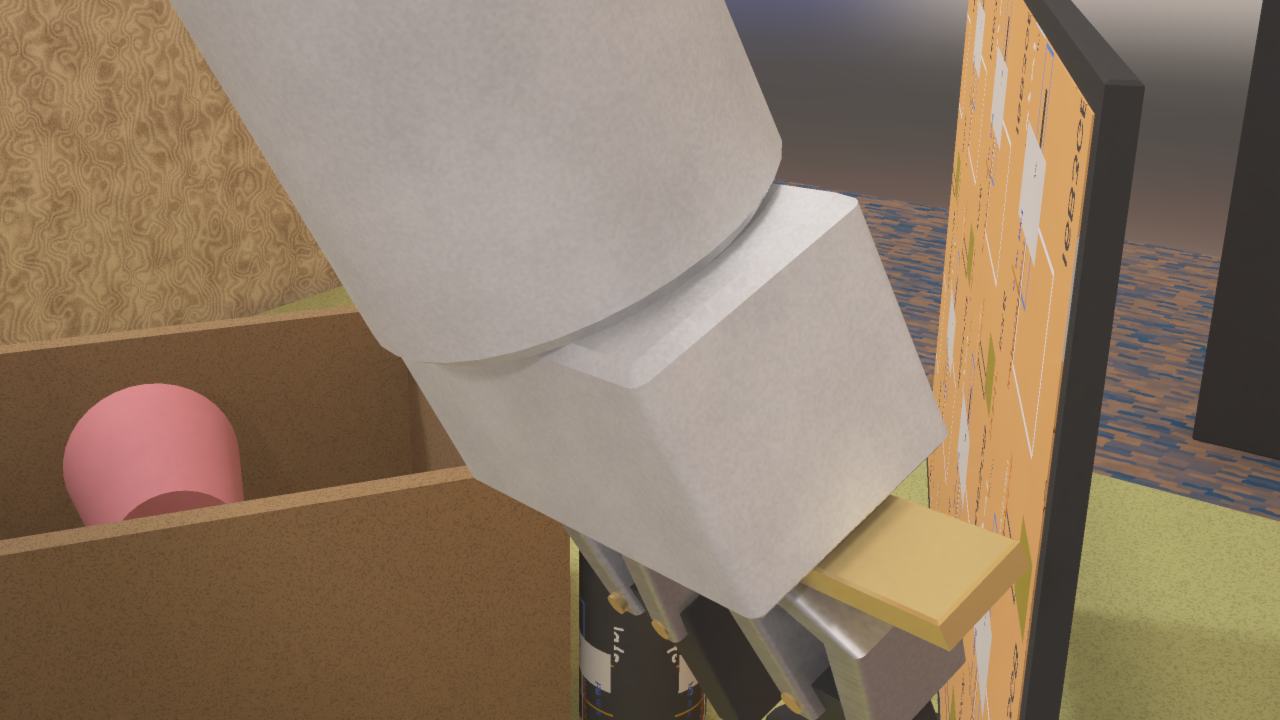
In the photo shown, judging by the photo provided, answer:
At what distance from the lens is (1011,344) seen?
449 mm

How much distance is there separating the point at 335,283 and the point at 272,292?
8.2 cm

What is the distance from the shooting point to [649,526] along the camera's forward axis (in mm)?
223

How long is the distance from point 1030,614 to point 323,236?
0.220m

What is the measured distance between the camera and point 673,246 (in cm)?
20.2

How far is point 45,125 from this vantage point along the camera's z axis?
3.878 feet

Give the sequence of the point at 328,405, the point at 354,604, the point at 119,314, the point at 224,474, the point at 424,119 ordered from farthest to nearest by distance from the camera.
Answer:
1. the point at 119,314
2. the point at 328,405
3. the point at 224,474
4. the point at 354,604
5. the point at 424,119

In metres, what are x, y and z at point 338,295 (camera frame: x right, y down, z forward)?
(-0.295, -0.063, 1.451)

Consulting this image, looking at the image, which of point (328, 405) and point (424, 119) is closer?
point (424, 119)

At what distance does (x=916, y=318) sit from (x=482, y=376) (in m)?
3.963

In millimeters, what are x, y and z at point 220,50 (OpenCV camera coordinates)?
(-55, -40, 193)

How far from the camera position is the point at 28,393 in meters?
0.829

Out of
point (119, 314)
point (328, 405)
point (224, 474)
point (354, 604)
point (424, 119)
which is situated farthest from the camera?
point (119, 314)

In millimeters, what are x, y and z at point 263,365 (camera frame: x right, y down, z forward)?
(-223, 3, 878)

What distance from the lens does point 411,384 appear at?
91.1 centimetres

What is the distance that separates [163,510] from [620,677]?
232 mm

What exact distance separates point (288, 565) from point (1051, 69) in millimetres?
407

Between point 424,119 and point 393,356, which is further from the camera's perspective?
point 393,356

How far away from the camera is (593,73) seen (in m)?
0.189

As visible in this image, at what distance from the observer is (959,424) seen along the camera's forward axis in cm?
64.1

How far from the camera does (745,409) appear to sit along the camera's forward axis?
205 mm

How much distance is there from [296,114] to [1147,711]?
730 mm
